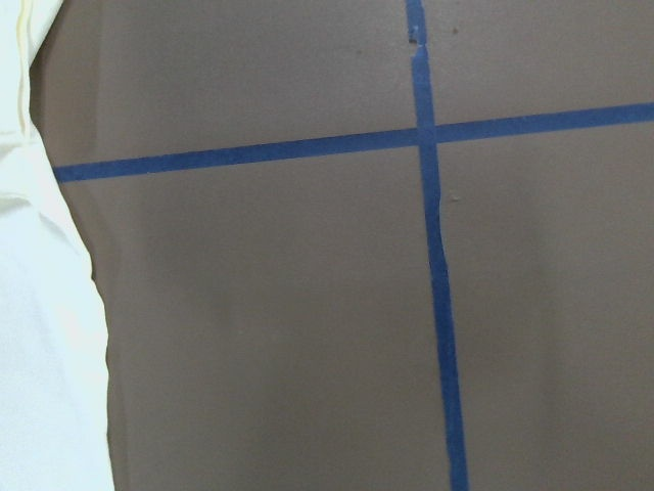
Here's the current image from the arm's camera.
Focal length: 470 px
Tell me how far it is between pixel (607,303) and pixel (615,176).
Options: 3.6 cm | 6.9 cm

6.9 cm

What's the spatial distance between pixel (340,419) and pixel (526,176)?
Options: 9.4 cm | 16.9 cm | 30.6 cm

16.9 cm

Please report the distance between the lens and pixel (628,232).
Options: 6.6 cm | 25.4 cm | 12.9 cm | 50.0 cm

25.4 cm

